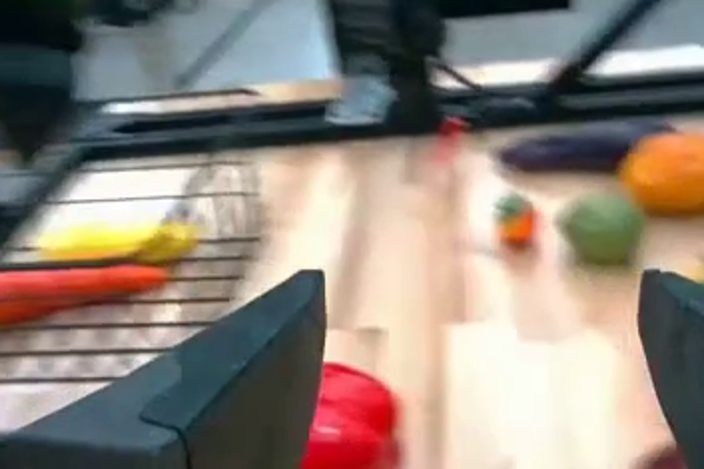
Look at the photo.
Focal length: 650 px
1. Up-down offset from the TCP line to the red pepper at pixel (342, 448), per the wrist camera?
Looks like 0.157 m down.
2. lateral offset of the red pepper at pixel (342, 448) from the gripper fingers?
About 0.049 m left.
